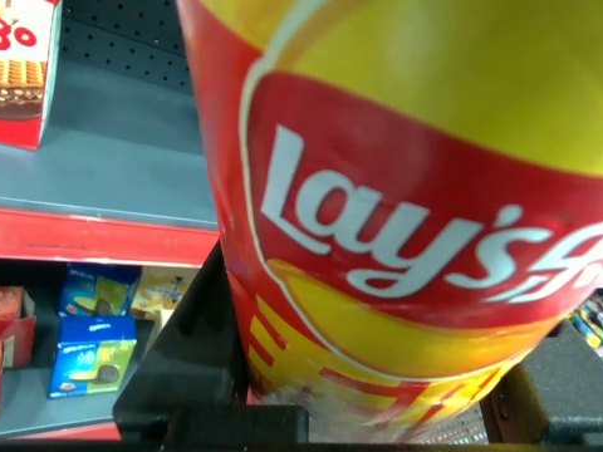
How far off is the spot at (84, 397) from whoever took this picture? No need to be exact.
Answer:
Approximately 71 centimeters.
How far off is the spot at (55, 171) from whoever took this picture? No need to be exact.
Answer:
Approximately 40 centimeters.
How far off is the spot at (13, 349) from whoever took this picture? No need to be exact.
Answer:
Approximately 65 centimeters.
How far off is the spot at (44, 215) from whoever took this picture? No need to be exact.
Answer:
Approximately 35 centimeters.
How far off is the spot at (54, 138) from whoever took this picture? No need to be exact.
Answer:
Approximately 43 centimeters.
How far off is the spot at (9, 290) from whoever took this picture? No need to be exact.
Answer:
Approximately 63 centimeters.
